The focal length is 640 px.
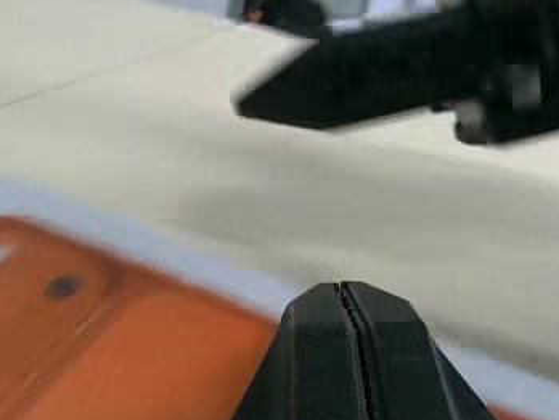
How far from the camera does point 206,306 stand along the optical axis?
0.460ft

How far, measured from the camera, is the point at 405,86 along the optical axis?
0.598ft

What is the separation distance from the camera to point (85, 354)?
0.127 meters

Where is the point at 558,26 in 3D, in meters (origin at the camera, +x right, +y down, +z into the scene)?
(0.074, -0.048, 0.169)

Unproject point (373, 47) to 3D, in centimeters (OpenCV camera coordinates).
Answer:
(2.6, -4.5, 17.9)

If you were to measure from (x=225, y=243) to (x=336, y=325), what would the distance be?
16.8 centimetres

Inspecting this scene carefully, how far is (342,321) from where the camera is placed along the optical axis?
7.6cm

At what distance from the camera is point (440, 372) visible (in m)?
0.069

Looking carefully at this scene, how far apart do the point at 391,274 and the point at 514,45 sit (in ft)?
0.329

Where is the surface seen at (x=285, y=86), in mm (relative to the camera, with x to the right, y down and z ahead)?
(2, -36, 190)

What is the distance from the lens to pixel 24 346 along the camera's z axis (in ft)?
0.419

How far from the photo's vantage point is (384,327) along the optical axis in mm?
75

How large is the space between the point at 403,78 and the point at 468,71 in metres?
0.018

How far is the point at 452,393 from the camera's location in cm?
6.7

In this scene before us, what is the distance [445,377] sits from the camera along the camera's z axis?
69mm
